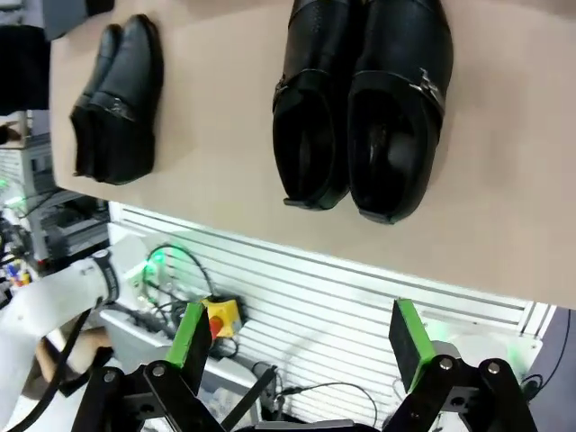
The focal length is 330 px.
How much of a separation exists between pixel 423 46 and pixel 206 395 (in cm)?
89.8

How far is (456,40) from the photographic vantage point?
0.856 ft

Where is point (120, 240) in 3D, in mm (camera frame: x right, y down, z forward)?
(-440, 47, 771)

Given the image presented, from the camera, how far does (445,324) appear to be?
1.576 ft

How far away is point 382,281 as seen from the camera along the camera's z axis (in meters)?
0.522

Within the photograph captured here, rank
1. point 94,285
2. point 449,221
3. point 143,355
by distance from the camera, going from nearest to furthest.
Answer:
point 449,221 < point 94,285 < point 143,355

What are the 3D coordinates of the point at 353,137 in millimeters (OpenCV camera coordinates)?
(51, -68, 248)

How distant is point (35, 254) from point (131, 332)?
1.026 meters

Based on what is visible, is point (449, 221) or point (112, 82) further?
point (112, 82)

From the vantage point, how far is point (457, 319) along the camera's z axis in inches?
18.62

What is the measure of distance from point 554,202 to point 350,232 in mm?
239

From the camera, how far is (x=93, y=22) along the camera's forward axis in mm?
494

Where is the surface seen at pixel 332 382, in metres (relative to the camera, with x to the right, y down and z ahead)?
(0.094, 0.342, 0.637)

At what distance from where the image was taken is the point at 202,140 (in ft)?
1.446

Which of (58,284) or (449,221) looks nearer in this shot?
(449,221)

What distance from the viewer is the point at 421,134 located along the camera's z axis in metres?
0.232

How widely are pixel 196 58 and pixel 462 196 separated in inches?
15.18

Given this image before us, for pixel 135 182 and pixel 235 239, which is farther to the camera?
pixel 235 239

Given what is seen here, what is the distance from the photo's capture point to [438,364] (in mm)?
92

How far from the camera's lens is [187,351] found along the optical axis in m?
0.109

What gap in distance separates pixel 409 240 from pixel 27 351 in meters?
0.693

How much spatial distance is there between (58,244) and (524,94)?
2247mm

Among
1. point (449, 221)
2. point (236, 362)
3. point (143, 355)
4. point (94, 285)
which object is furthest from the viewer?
point (143, 355)
